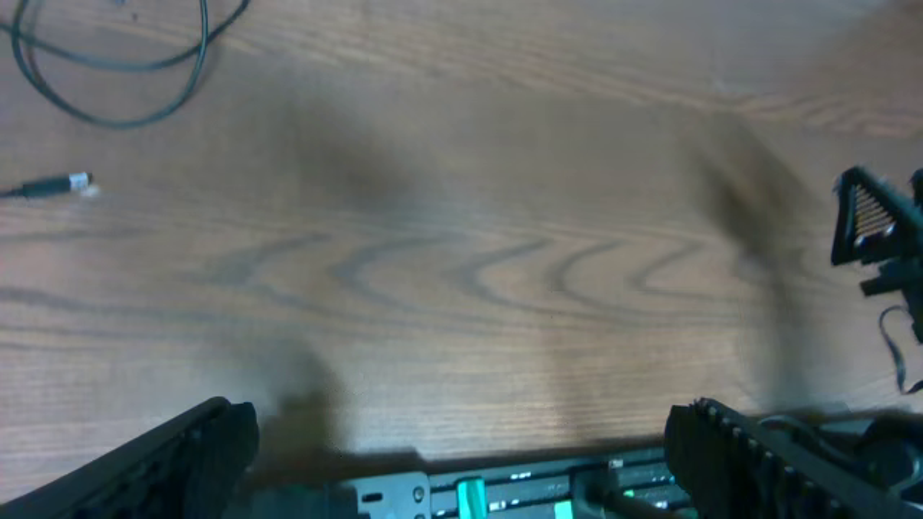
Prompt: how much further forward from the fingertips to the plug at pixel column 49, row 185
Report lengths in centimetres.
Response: about 28.1 centimetres

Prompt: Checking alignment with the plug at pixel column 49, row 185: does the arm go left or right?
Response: left

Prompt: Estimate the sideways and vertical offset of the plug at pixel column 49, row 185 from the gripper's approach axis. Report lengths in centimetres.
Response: 32.6 centimetres to the left, 3.5 centimetres down

